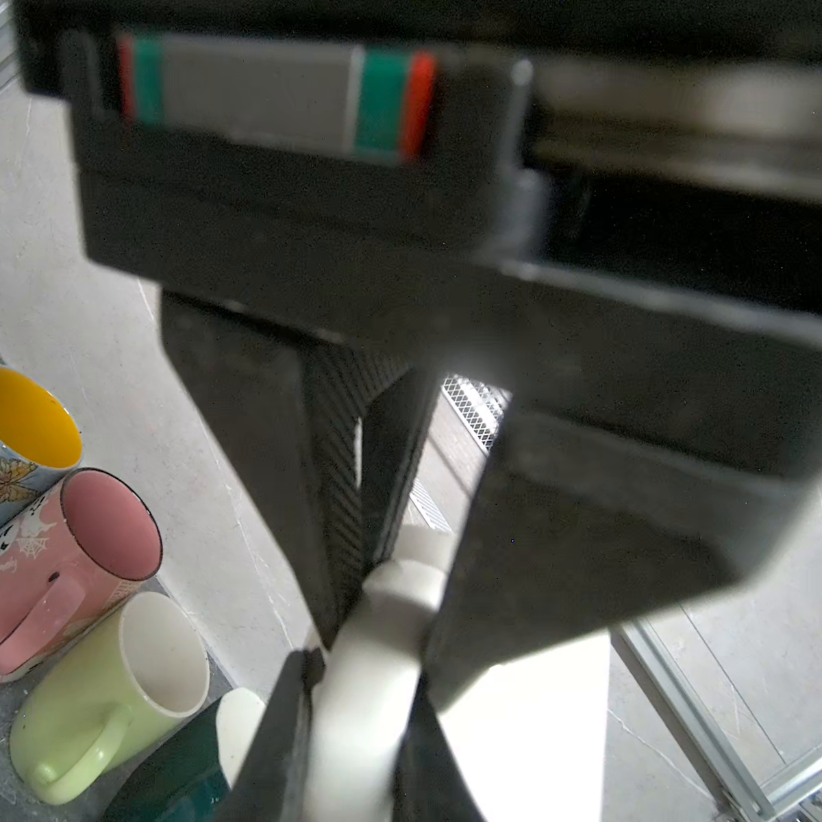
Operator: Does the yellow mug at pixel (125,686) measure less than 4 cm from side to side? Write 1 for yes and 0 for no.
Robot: 0
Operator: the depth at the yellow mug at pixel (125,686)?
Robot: The yellow mug at pixel (125,686) sits about 10.7 in away.
